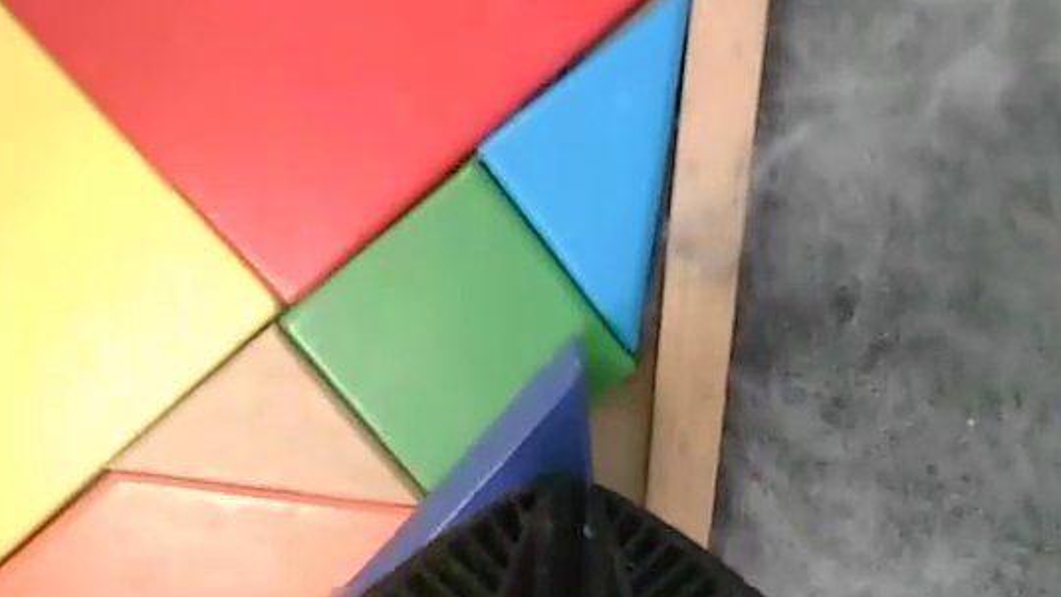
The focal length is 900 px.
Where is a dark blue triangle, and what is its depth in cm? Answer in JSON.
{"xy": [508, 475], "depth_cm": 11.7}
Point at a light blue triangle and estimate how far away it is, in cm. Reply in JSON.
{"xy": [588, 167], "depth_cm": 11.9}
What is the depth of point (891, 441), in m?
0.14
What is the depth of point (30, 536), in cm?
13.5
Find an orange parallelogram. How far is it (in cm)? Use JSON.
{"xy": [181, 554], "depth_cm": 13.5}
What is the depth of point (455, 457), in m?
0.13
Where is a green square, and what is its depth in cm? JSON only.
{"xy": [429, 326], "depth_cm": 12.4}
